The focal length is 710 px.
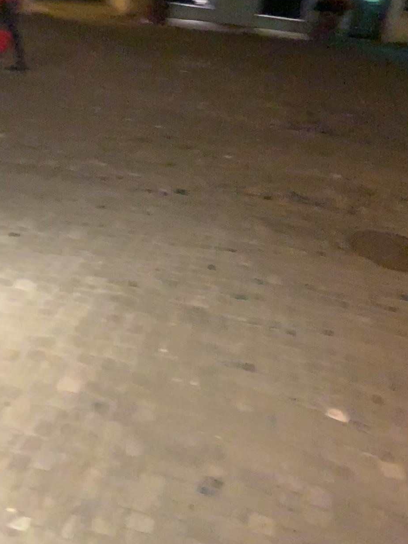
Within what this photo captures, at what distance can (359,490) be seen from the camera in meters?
2.73

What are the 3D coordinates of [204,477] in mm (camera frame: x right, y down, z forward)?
(-2, 744, 2632)

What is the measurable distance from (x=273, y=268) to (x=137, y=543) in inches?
97.5

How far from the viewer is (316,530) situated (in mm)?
2498

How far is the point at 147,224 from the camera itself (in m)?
4.76

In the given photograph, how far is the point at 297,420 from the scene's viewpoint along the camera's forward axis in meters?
3.06

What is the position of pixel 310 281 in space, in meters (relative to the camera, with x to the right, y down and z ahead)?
(0.66, 0.06, 4.43)

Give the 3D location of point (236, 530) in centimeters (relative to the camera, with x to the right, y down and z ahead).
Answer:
(11, 86, 243)

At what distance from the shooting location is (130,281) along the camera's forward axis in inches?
156

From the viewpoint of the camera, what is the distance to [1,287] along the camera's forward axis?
359 cm

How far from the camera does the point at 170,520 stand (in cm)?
241

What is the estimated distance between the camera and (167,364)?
3.28 meters

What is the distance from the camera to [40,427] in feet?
8.83

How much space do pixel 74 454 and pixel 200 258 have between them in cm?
203
